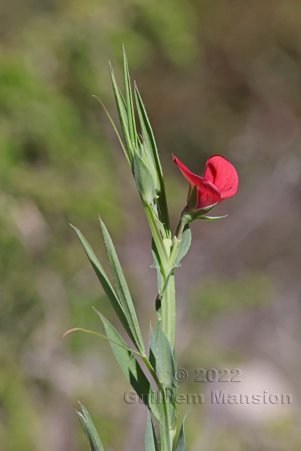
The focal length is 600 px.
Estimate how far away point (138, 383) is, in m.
0.133
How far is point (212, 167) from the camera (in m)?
0.134
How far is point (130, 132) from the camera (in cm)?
12.8
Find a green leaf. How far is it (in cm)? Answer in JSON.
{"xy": [154, 157], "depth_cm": 13.2}
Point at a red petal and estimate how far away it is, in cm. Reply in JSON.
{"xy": [202, 185], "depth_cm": 12.8}
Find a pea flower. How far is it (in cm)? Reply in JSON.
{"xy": [209, 184], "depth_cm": 12.6}
